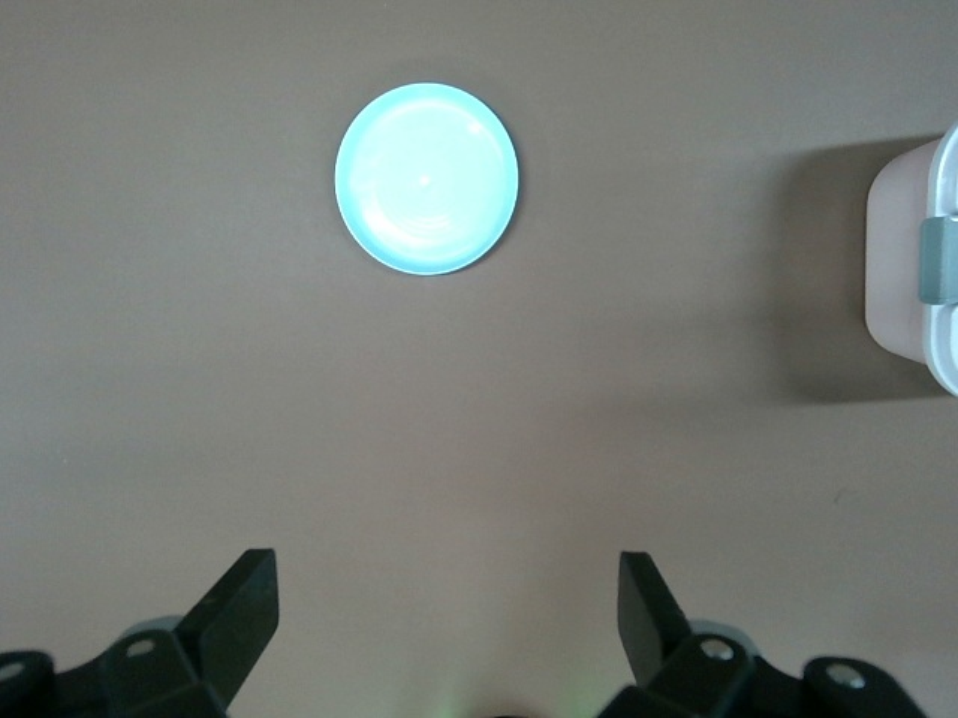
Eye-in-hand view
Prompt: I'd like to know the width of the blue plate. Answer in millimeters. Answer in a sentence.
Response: The blue plate is approximately 184 millimeters in width.

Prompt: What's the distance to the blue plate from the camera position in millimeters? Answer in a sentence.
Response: In camera coordinates, the blue plate has a depth of 590 millimeters.

